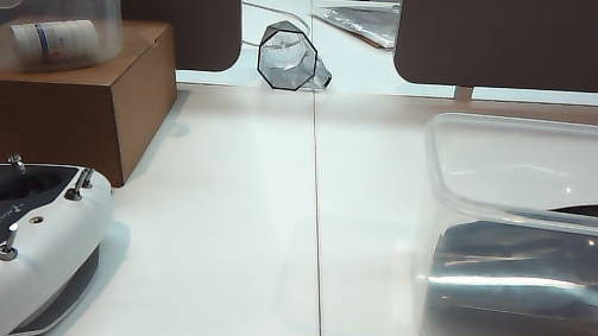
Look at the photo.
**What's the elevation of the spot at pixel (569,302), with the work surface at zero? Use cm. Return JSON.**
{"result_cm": 4.9}

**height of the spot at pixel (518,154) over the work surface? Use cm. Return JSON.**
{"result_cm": 7.8}

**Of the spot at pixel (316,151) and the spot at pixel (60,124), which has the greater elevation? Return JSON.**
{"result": "spot at pixel (60,124)"}

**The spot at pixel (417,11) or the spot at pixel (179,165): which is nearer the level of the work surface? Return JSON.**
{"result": "spot at pixel (179,165)"}

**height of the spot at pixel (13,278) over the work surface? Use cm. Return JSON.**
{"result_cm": 5.0}

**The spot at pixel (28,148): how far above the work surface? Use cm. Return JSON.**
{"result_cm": 3.9}

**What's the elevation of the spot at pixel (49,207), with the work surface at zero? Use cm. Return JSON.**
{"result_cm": 5.7}

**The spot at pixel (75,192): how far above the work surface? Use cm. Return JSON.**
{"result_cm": 5.8}

